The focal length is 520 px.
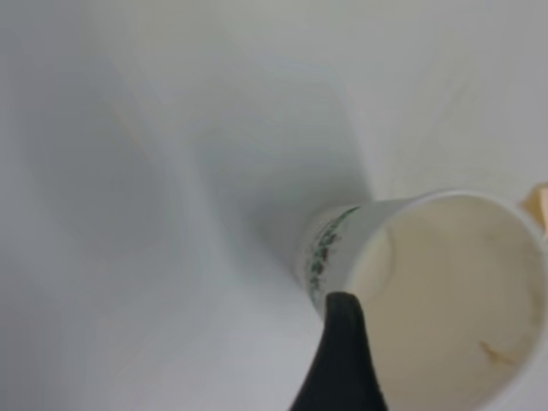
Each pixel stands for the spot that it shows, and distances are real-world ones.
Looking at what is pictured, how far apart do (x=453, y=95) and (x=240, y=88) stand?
137 millimetres

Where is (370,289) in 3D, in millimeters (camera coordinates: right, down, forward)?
(54, 47, 315)

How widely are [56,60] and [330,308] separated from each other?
23.0cm

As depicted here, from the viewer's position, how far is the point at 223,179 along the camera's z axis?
0.307 m

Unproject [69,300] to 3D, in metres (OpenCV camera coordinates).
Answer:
(-0.118, 0.050, 0.296)

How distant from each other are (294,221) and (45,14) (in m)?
0.176

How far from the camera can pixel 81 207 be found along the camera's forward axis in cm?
29.1

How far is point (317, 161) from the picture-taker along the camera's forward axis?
12.60 inches

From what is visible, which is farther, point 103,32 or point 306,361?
point 306,361

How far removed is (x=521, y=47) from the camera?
1.123ft

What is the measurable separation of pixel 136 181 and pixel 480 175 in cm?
21.8

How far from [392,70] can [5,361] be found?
28.0 centimetres

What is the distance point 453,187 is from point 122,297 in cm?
21.5

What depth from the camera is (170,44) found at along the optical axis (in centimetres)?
29.2

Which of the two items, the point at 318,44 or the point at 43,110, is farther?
the point at 318,44

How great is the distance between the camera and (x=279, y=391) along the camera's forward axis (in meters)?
0.332

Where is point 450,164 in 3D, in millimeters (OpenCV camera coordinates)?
(110, -30, 341)

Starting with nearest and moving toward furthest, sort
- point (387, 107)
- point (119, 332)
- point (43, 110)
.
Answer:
point (43, 110) < point (119, 332) < point (387, 107)

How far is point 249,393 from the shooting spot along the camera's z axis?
0.327 metres

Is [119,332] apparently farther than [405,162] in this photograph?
No

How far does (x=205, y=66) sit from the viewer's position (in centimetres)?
29.8

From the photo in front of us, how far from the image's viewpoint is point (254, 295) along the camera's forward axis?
321mm

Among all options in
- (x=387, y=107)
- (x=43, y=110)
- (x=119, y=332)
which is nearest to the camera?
(x=43, y=110)
